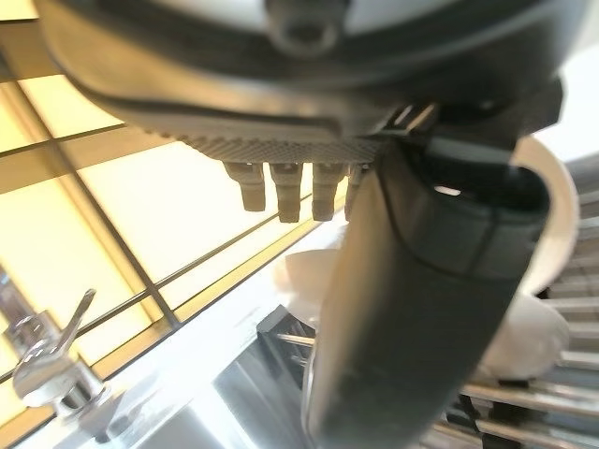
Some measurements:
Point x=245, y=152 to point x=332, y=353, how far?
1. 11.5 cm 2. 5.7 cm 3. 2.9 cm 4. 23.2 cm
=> 2
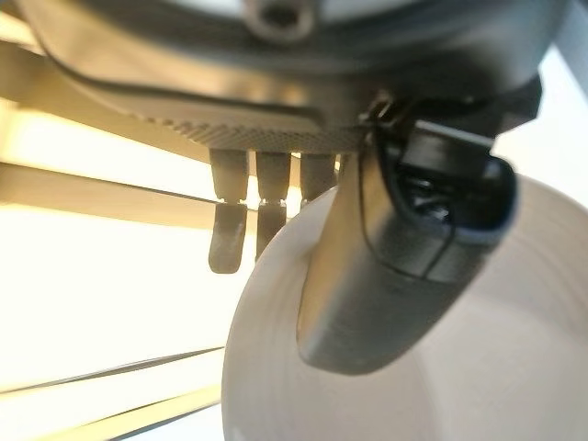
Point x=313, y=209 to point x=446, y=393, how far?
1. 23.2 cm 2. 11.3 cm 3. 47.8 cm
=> 2
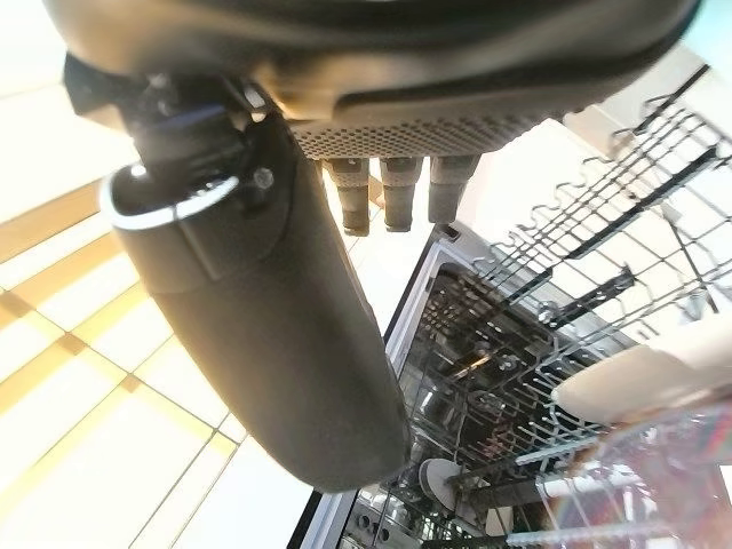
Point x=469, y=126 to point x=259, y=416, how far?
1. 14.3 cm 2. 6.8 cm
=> 2
